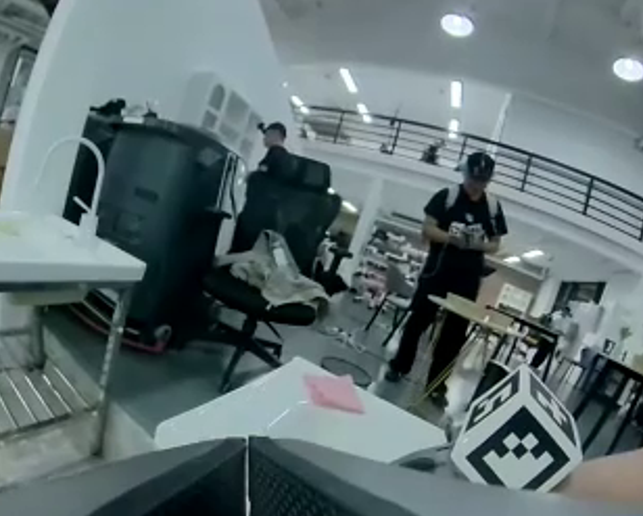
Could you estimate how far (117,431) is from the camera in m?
0.89

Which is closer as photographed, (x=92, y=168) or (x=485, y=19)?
(x=92, y=168)

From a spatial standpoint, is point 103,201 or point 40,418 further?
point 103,201

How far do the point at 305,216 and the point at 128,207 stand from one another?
0.92m

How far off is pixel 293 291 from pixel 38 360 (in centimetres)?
106.8

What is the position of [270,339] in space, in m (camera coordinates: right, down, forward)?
(-0.283, 0.467, 1.736)

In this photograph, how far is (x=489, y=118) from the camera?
6.37 m

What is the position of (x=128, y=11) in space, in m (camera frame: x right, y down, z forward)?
(-1.299, -1.858, 1.697)

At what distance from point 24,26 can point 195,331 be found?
14.732 ft

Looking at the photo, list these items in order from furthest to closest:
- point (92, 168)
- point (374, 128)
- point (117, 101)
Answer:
point (374, 128) → point (117, 101) → point (92, 168)

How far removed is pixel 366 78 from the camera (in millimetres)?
7028

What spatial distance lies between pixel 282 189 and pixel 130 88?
5.110 feet

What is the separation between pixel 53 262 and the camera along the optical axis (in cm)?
59.7

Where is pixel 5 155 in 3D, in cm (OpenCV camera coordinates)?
(-219.5, -79.7, 149.7)

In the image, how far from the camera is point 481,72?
5647 millimetres

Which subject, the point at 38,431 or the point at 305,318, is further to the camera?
the point at 305,318

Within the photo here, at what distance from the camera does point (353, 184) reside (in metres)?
6.65

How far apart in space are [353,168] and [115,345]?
6.07 m

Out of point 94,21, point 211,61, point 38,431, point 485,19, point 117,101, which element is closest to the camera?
point 38,431

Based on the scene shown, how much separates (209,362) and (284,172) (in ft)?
3.65

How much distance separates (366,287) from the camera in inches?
227.94

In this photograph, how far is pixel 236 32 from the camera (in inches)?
115.14

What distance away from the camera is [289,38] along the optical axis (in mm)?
7001
